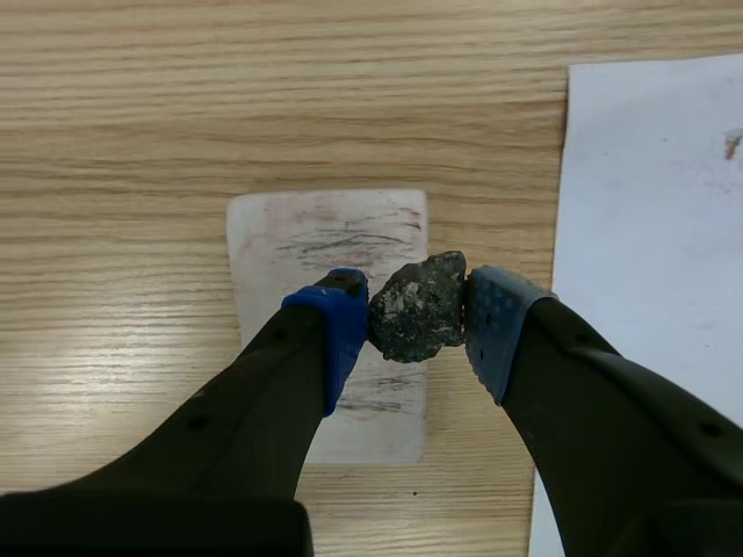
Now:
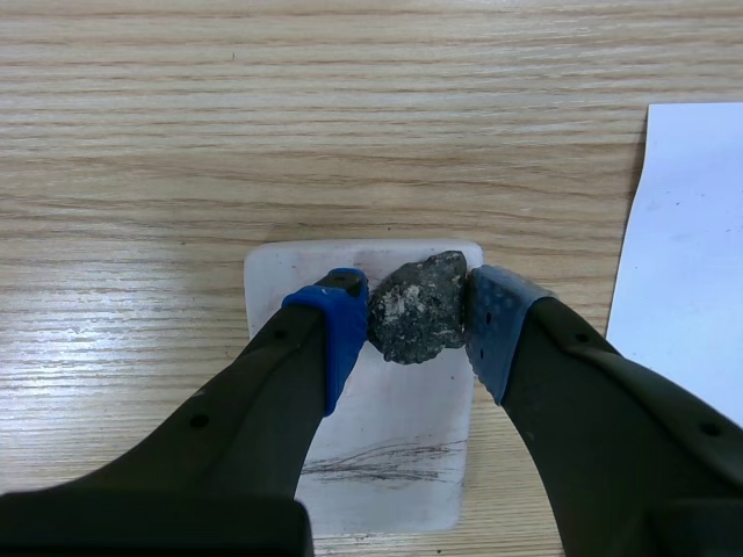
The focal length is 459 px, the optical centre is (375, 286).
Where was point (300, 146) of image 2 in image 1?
[272, 111]
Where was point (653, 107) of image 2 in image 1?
[573, 67]
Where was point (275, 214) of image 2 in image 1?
[254, 170]
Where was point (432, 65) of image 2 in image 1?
[379, 38]
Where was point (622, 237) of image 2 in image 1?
[558, 186]
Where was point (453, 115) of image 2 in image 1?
[399, 80]
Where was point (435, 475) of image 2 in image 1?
[398, 406]
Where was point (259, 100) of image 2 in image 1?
[238, 73]
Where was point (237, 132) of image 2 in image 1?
[221, 101]
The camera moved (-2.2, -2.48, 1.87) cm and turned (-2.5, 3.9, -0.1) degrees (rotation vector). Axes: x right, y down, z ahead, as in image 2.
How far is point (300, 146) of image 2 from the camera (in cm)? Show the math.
Match in image 1: (272, 111)
Lens distortion: small
With the camera's turn undone = (272, 111) rotated by (2.5, -3.9, 0.1) degrees = (237, 84)
Parallax in x = 237 − 300 = -63 px
Pixels from centre = 237 − 375 = -138 px
Depth = (focal length × move right − pixels from centre × move ahead) / parallax = (459 × (-2.2) − (-138) × 1.87) / (-63) = (-1009.8 − (-258.06)) / (-63) = -751.74 / (-63) = 11.9 cm
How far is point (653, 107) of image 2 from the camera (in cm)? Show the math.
Match in image 1: (573, 67)
Lens distortion: small
With the camera's turn undone = (573, 67) rotated by (2.5, -3.9, 0.1) degrees = (541, 48)
Parallax in x = 541 − 653 = -112 px
Pixels from centre = 541 − 375 = 166 px
Depth = (focal length × move right − pixels from centre × move ahead) / parallax = (459 × (-2.2) − 166 × 1.87) / (-112) = (-1009.8 − 310.42) / (-112) = -1320.22 / (-112) = 11.8 cm
